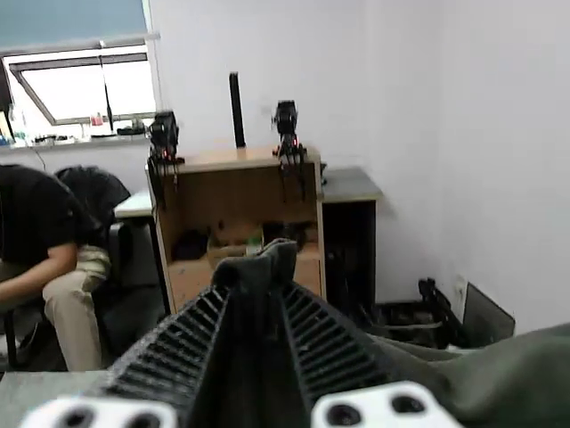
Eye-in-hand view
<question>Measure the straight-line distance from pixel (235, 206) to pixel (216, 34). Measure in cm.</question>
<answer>~76 cm</answer>
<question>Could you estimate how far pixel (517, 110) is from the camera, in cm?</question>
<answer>~109 cm</answer>
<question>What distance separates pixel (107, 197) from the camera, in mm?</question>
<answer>~1866 mm</answer>
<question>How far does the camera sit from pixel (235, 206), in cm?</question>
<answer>~145 cm</answer>
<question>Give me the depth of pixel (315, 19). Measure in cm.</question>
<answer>~160 cm</answer>
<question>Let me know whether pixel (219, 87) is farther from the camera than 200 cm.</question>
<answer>no</answer>
